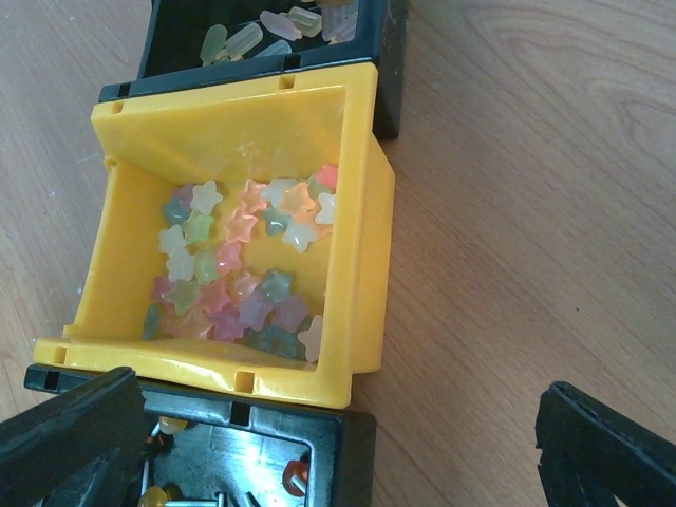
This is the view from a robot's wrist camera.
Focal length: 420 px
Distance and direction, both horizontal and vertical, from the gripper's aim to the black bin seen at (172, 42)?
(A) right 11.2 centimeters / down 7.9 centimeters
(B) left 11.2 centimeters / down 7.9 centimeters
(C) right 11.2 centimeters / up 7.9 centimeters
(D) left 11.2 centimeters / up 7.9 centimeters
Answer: D
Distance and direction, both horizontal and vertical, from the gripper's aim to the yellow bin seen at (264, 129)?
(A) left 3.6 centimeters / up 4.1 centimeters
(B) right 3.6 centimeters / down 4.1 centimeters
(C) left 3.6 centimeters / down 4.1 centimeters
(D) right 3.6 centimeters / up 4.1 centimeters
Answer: A
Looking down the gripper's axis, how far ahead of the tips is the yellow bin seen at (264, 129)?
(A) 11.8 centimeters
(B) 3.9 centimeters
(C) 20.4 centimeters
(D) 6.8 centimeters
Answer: A
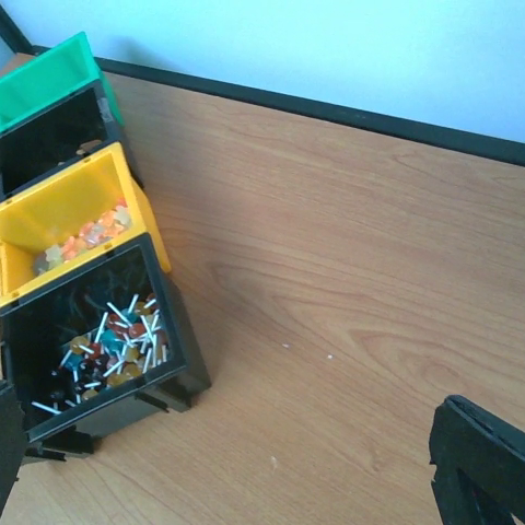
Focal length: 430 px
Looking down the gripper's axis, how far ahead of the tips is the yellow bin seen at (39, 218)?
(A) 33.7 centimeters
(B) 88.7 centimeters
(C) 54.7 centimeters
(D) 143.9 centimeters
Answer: A
